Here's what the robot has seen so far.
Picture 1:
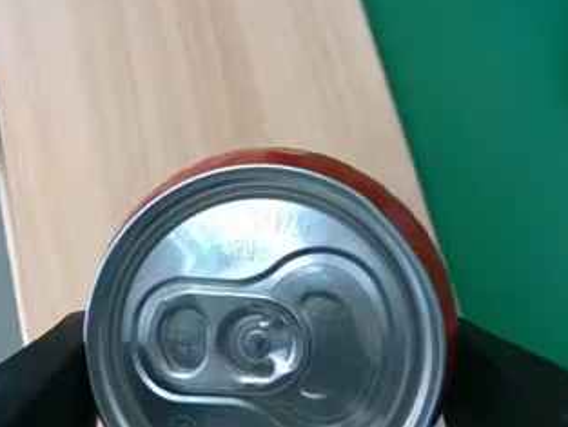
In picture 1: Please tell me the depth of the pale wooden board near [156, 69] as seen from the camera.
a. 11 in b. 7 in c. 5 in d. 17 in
a.
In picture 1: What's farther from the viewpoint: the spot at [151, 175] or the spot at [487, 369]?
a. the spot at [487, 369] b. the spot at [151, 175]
b.
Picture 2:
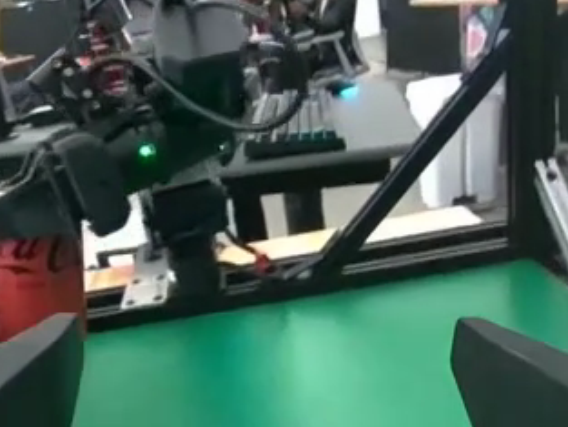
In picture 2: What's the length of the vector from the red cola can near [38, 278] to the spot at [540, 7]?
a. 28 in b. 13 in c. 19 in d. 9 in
c.
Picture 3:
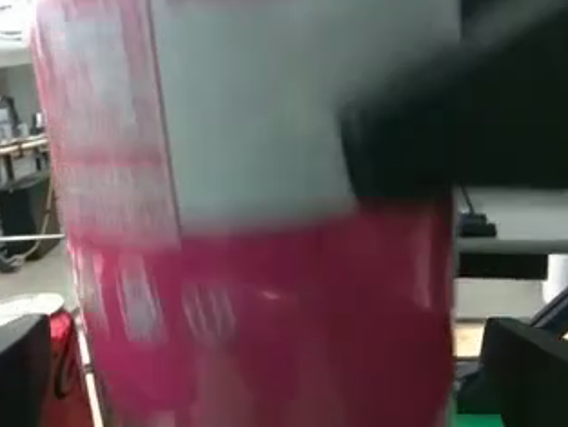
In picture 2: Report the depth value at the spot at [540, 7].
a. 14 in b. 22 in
b.
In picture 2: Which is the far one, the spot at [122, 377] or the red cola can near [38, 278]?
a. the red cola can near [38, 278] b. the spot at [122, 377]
b.
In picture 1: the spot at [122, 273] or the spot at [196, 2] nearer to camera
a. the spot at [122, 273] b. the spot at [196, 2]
a.
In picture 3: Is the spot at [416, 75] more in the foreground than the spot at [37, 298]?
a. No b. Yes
b.
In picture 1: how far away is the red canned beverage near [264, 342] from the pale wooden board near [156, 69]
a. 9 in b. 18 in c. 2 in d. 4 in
a.
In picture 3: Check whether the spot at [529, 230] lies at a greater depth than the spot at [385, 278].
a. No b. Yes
b.
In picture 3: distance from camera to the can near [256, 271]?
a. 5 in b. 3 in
b.
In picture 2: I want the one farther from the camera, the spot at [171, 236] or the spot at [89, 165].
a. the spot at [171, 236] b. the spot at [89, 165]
a.
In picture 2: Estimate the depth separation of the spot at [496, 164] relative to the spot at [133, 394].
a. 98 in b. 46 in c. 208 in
a.
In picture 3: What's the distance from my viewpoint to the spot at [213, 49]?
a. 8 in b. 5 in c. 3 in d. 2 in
c.
